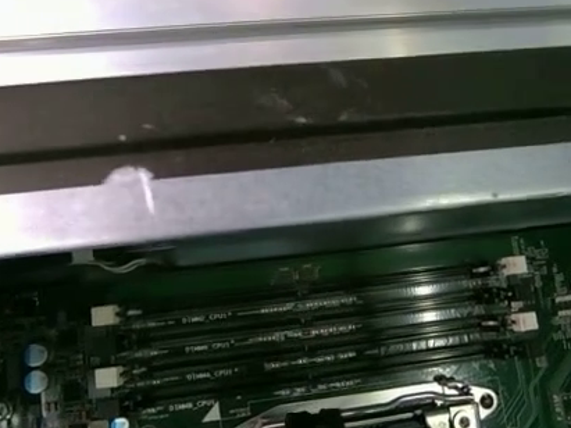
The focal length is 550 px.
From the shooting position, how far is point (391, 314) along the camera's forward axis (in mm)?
211

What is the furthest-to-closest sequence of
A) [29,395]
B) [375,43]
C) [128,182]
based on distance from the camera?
[375,43] → [29,395] → [128,182]

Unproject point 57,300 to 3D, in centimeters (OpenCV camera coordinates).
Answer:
(-8.4, 3.2, 20.1)

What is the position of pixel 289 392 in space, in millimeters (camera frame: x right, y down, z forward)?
(2, 66, 203)

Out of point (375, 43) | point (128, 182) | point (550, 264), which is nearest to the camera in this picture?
point (128, 182)

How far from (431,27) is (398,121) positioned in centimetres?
21.5

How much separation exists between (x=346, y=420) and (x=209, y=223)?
162 millimetres

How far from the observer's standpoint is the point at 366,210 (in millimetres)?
63

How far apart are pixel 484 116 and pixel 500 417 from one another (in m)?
0.181

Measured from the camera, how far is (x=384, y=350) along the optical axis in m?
0.209

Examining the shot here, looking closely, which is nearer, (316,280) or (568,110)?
(568,110)

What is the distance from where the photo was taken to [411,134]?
65 millimetres

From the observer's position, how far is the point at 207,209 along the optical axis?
61mm

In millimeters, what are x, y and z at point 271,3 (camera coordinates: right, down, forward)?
(-6, -95, 250)

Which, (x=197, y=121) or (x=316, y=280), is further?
(x=316, y=280)

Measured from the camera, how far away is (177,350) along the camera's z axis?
200 millimetres

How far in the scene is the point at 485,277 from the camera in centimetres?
21.4

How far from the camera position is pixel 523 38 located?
260 millimetres

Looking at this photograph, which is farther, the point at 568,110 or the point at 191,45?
the point at 191,45

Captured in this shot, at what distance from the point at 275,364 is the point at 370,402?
0.124 feet

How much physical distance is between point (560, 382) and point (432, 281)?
2.58 inches

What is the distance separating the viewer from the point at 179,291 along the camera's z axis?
8.08 inches
